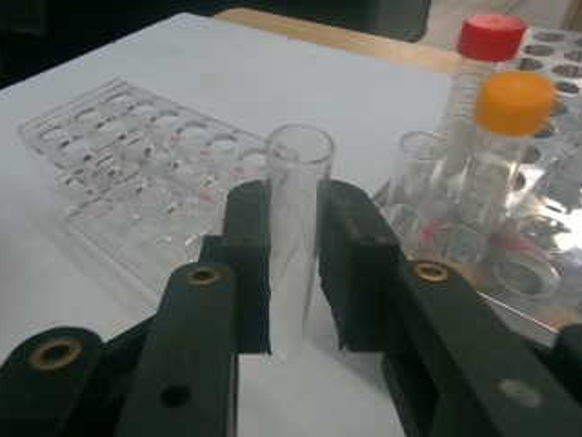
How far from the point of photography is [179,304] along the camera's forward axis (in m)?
0.062

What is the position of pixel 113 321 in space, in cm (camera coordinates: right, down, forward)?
(-10.0, 5.8, 21.6)

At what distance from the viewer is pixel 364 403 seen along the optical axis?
0.184m

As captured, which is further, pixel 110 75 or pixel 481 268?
pixel 110 75

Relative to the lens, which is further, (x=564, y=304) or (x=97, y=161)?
(x=97, y=161)

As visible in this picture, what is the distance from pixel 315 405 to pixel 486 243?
0.339ft

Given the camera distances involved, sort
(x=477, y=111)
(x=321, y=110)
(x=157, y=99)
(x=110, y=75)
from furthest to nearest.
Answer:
(x=110, y=75)
(x=321, y=110)
(x=157, y=99)
(x=477, y=111)

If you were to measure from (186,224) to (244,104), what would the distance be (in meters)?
0.235

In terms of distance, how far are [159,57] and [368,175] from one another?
0.316 metres

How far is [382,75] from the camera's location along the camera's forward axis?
1.334ft

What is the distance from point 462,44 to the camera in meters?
0.151

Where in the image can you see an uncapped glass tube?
(295, 219)

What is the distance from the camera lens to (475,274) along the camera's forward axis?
0.469 ft

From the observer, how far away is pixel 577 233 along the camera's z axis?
0.155m

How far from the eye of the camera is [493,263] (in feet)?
0.480

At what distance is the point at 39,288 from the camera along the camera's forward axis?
0.233m

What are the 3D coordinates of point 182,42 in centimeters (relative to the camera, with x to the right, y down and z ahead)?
(-13.8, -22.3, 49.2)

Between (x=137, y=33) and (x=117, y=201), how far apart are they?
0.432 metres
